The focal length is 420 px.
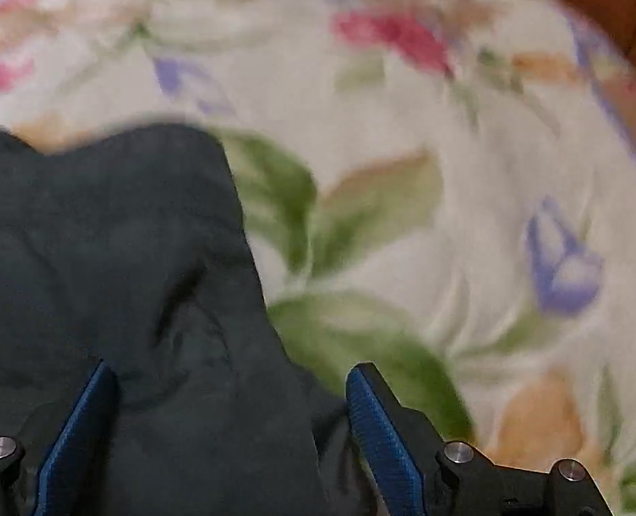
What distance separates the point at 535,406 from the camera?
6.65 inches

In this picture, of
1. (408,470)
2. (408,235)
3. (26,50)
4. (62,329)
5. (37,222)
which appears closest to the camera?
(408,470)

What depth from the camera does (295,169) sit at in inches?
8.93

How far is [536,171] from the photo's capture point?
0.909 feet

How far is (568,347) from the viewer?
0.634ft

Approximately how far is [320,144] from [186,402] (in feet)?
0.558

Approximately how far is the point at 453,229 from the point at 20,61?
350 mm

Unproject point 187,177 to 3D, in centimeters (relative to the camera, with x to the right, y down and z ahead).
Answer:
(-5.8, -3.7, 18.1)

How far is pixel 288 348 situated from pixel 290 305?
20 mm

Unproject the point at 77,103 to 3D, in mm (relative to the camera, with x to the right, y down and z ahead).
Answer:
(-157, -107, 236)

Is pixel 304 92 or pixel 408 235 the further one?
pixel 304 92

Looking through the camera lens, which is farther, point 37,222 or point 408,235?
point 408,235

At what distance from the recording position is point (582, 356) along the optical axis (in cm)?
19.3

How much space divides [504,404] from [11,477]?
180 mm

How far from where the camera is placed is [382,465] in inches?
3.35

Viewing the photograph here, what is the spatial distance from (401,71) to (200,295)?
257 mm

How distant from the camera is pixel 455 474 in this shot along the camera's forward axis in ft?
0.235

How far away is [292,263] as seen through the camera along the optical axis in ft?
0.621

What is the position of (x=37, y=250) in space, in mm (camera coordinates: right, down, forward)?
(-111, -3, 142)

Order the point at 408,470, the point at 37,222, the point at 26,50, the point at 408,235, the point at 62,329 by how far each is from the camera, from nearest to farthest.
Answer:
the point at 408,470 → the point at 62,329 → the point at 37,222 → the point at 408,235 → the point at 26,50

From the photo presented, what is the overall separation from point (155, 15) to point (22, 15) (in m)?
0.165

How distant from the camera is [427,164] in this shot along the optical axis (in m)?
0.243

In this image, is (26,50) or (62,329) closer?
(62,329)
